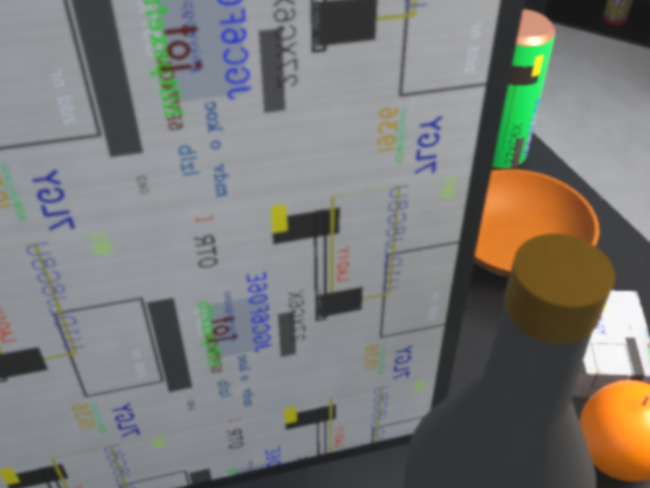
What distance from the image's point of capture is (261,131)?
0.269 meters

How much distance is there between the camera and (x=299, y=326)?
0.342 meters

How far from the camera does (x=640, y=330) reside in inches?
22.34

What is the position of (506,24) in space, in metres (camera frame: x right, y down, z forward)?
(0.059, -0.071, 0.263)

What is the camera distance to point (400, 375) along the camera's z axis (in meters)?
0.387

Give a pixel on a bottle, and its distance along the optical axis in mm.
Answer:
(497, 480), 279 mm

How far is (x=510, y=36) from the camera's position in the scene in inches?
10.50

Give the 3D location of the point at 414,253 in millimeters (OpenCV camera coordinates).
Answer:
(37, 4, 328)

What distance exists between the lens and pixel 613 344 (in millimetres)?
558

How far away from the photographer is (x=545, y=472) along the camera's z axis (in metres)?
0.276

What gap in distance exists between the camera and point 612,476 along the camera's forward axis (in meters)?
0.502
